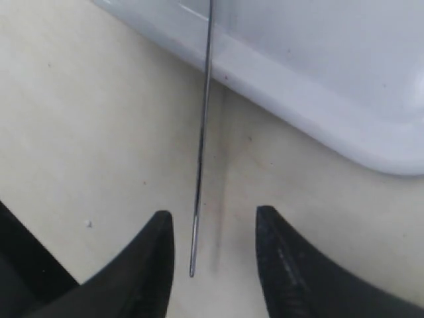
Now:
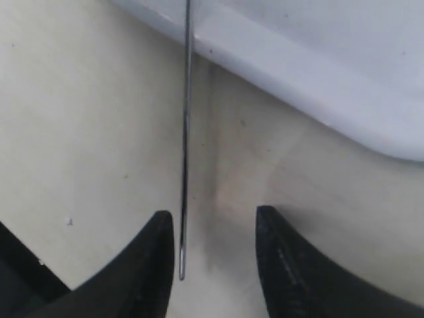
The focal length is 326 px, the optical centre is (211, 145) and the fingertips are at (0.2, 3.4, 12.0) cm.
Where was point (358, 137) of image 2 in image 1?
[347, 153]
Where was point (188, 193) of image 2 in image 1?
[199, 199]
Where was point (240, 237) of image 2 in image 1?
[245, 241]
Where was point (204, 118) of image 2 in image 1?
[216, 133]
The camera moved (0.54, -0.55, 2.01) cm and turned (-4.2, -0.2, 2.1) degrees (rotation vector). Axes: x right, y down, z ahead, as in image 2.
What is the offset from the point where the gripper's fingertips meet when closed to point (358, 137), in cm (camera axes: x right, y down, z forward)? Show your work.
Same point in image 1: (347, 153)
Lens distortion: small
Corrected for the turn = (347, 153) rotated by (4.2, 0.2, -2.1) degrees = (348, 124)
Parallax in y = 124 - 137 = -13 px
Pixels from centre = 124 - 145 = -21 px
Depth = (focal length × move down - pixels from centre × move ahead) / parallax = (326 × (-0.55) - (-21) × 2.01) / (-13) = (-179.3 - (-42.21)) / (-13) = -137.09 / (-13) = 10.5 cm
Right of the camera = (x - centre x) × depth / focal length = (358 - 211) × 10.5 / 326 = 4.7 cm
Down from the camera = (y - centre y) × depth / focal length = (137 - 145) × 10.5 / 326 = -0.3 cm
Offset = (right, down, depth) - fingertips = (4.7, -0.3, 10.5) - (0.2, 3.4, 12.0) = (4.5, -3.7, -1.5) cm
If I closed now, would that point be between the fingertips? no
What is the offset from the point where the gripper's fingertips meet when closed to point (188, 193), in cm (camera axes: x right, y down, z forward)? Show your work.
Same point in image 1: (199, 199)
Lens distortion: small
Corrected for the turn = (199, 199) rotated by (4.2, 0.2, -2.1) degrees = (202, 175)
Parallax in y = 175 - 193 = -18 px
Pixels from centre = 175 - 145 = 30 px
Depth = (focal length × move down - pixels from centre × move ahead) / parallax = (326 × (-0.55) - 30 × 2.01) / (-18) = (-179.3 - 60.3) / (-18) = -239.6 / (-18) = 13.3 cm
Right of the camera = (x - centre x) × depth / focal length = (188 - 211) × 13.3 / 326 = -0.9 cm
Down from the camera = (y - centre y) × depth / focal length = (193 - 145) × 13.3 / 326 = 2.0 cm
Offset = (right, down, depth) - fingertips = (-0.9, 2.0, 13.3) - (0.2, 3.4, 12.0) = (-1.1, -1.4, 1.3) cm
If I closed now, would that point be between the fingertips? no
